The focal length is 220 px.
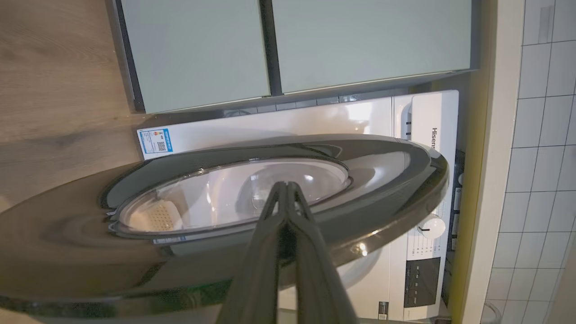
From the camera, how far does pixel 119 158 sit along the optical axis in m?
0.622

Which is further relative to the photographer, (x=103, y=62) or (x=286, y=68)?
(x=103, y=62)

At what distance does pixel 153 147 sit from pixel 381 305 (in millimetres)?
755

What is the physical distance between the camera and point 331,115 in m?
0.472

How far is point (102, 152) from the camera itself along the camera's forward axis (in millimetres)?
581

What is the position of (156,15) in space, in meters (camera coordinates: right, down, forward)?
(-0.334, -0.356, 0.543)

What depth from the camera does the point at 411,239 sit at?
495mm

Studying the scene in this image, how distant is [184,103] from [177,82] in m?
0.055

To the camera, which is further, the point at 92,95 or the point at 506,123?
the point at 92,95

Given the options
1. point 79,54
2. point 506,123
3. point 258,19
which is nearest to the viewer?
point 506,123

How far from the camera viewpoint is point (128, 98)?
0.670m

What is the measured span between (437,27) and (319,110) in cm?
25.8

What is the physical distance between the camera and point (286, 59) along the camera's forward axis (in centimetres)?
47.0

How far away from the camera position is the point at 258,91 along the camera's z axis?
0.508 meters

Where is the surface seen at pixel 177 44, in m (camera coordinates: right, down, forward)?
(-0.274, -0.279, 0.541)

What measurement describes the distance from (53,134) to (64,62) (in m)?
0.187

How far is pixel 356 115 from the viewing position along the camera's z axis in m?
0.458
